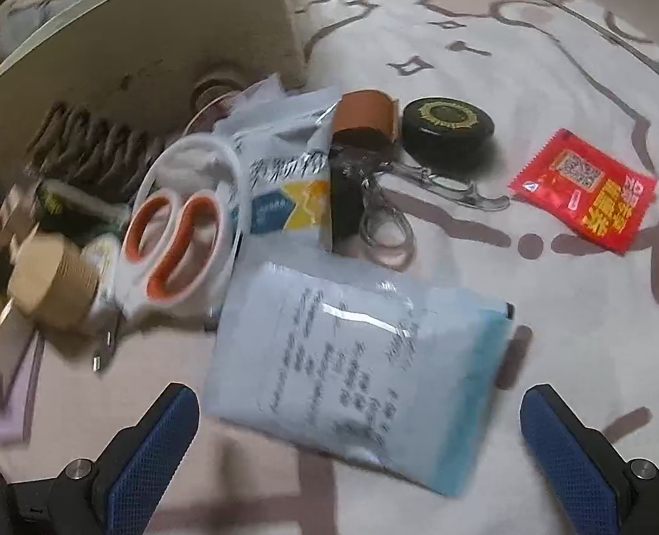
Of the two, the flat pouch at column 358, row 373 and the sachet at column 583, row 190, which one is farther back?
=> sachet
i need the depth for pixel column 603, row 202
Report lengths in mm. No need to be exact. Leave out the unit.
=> 142
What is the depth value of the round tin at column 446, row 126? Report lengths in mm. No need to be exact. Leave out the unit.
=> 165
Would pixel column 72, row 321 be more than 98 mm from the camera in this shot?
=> Yep
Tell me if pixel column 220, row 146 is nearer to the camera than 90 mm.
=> Nope
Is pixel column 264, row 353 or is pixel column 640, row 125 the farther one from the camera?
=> pixel column 640, row 125
